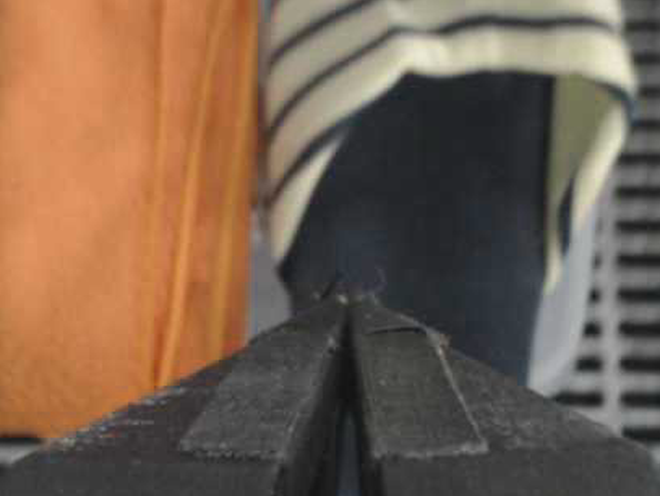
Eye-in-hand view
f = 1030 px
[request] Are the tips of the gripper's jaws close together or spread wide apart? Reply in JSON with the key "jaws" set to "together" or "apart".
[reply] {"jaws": "together"}
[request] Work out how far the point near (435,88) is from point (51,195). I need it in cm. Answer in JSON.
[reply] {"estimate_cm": 12.1}
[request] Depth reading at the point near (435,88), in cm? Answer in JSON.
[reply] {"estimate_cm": 31.1}
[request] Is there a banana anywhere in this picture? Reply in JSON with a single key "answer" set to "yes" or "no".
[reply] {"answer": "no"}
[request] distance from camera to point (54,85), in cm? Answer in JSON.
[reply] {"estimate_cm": 32.0}
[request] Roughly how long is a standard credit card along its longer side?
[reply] About 8.5 centimetres
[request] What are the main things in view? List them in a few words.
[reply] black gripper jaws, wooden-looking orange surface, striped fabric, dark blue material, slatted grey surface
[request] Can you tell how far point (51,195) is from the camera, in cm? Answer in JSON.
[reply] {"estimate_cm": 31.6}
